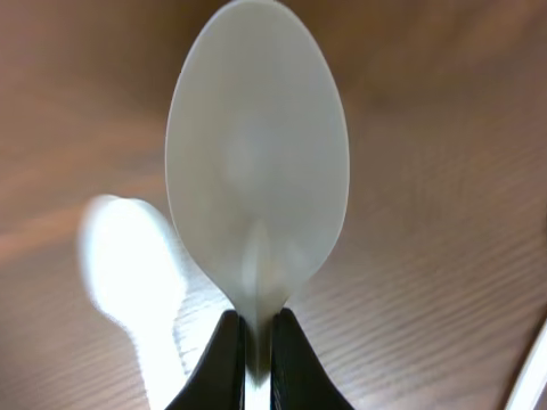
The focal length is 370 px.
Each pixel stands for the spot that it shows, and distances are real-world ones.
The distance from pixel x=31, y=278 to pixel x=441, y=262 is 206 mm.
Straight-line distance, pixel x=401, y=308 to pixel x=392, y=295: 9 mm.
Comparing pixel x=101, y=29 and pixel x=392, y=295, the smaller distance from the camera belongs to pixel x=101, y=29.
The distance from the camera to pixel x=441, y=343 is 199 mm.
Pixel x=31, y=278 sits 176 mm from the camera.
